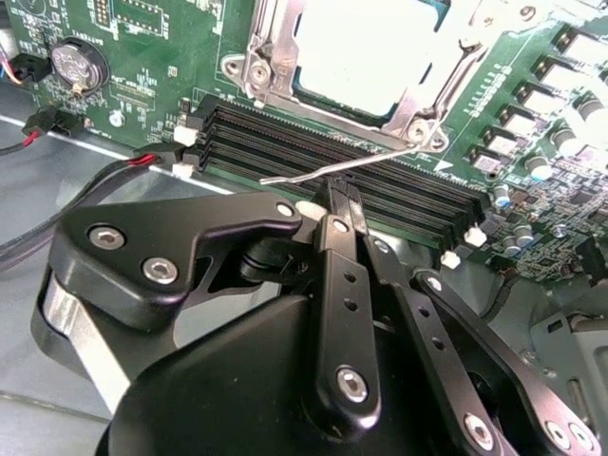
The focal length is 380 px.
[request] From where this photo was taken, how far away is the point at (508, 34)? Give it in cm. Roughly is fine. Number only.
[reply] 13
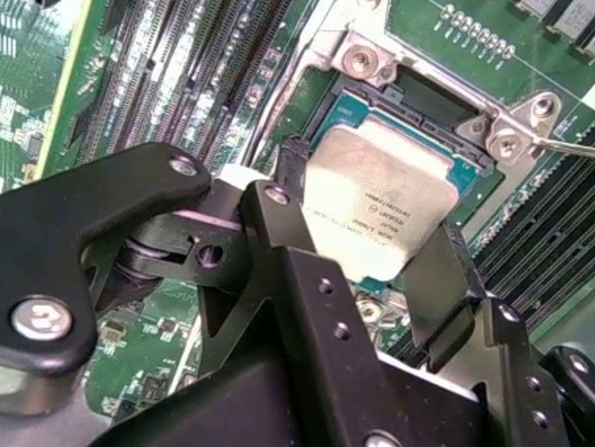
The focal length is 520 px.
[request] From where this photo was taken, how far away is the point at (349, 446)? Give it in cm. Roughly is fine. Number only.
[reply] 6
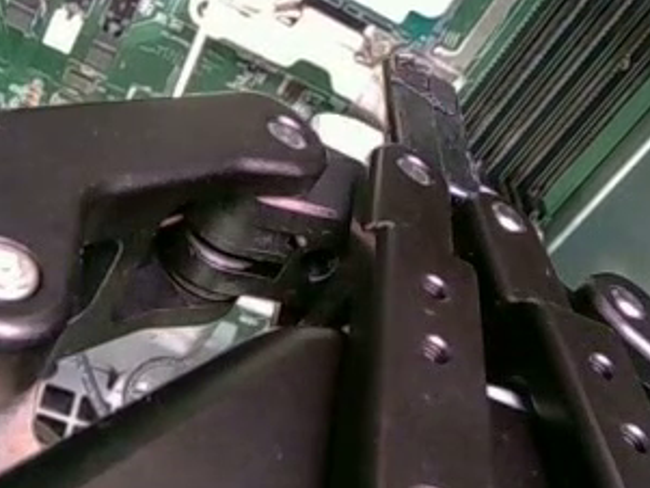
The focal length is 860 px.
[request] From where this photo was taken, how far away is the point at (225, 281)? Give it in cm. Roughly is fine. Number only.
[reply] 11
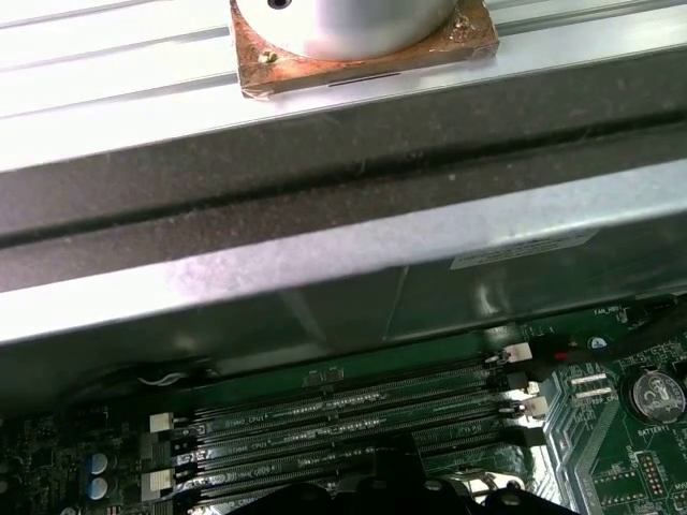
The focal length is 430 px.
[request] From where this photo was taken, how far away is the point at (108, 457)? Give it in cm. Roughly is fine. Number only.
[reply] 17
